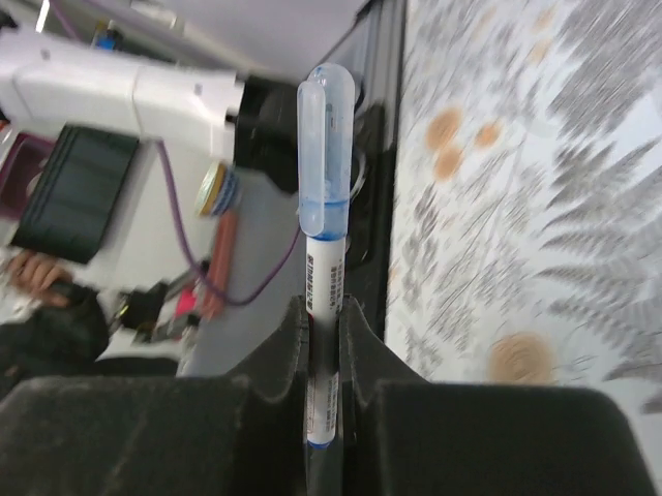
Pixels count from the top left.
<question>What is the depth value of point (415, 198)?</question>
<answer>35.5 cm</answer>
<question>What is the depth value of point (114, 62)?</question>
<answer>33.5 cm</answer>
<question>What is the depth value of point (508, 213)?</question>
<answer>27.0 cm</answer>
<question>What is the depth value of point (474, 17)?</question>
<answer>37.2 cm</answer>
